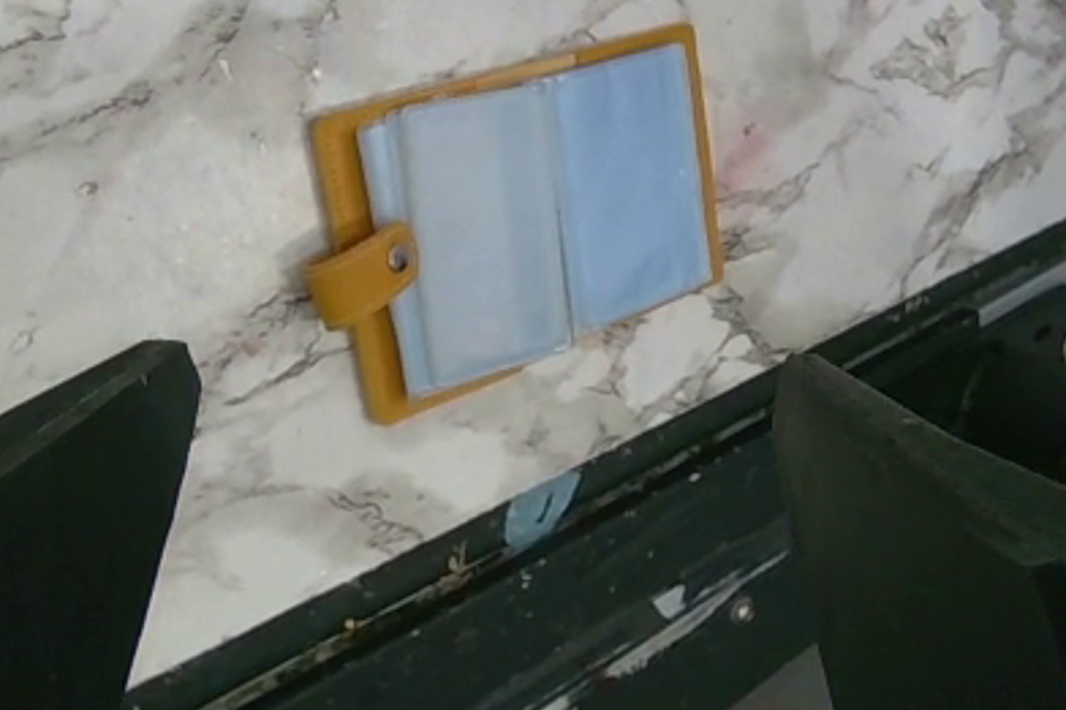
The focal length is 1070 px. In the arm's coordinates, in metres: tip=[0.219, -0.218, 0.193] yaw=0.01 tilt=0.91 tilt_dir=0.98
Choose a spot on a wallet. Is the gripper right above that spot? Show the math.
Wallet: pixel (520, 208)
Spot straight below the gripper: (111, 230)
Gap right in the image ≈ 0.131 m
Gap up in the image ≈ -0.002 m
Image right, in the arm's axes = (cos(yaw), sin(yaw)) = (cos(0.01), sin(0.01)) = (1.000, 0.010)
Image up, in the arm's axes = (-sin(yaw), cos(yaw)) = (-0.010, 1.000)
Move = gap right × image right + gap up × image up = 0.131 × (1.000, 0.010) + (-0.002) × (-0.010, 1.000) = (0.131, -0.001) m
New position = tip + move = (0.219, -0.218) + (0.131, -0.001) = (0.350, -0.219) m
Distance to move = √(0.131² + (-0.001)²) = 0.131 m
Lined up (within 0.02 m)? 0.131 ≥ 0.02, so no
